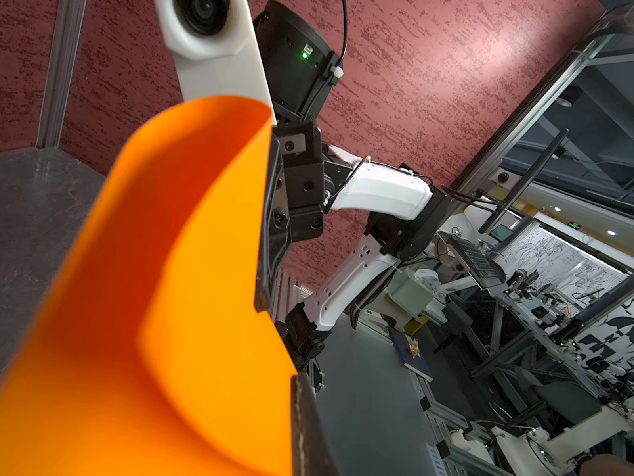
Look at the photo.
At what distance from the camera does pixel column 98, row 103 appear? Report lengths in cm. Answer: 64.0 centimeters.
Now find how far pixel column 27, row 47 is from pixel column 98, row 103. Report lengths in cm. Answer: 15.1 centimeters.
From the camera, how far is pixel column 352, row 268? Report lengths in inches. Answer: 18.9 inches.
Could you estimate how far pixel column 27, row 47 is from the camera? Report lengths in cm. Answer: 50.8 centimeters.
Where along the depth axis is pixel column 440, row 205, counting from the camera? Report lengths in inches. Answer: 16.2 inches.
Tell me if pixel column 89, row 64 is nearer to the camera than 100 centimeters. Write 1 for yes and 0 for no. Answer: 1
